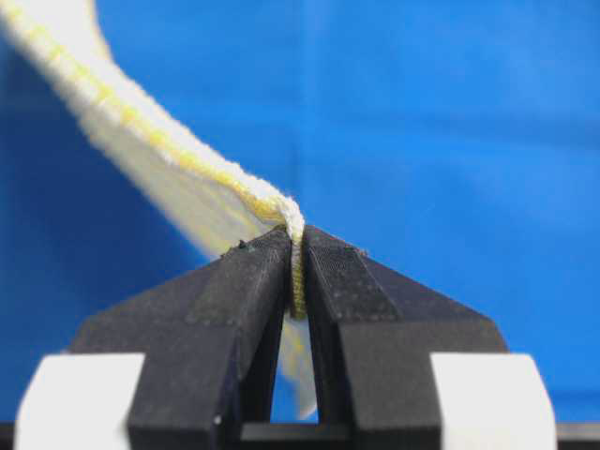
How far is the surface at <501, 254> to the surface at <549, 288>?
[A] 3.0 cm
[B] 5.4 cm

A

For the surface at <232, 327> and the surface at <501, 254>, which is farther from the camera?
[A] the surface at <232, 327>
[B] the surface at <501, 254>

B

Okay, the surface at <114, 348> versus the surface at <549, 288>: which one's closer to the camera?
[A] the surface at <114, 348>
[B] the surface at <549, 288>

A

Can you tell how far the surface at <547, 346> is from the camera?
[A] 29.5 cm
[B] 51.4 cm

A

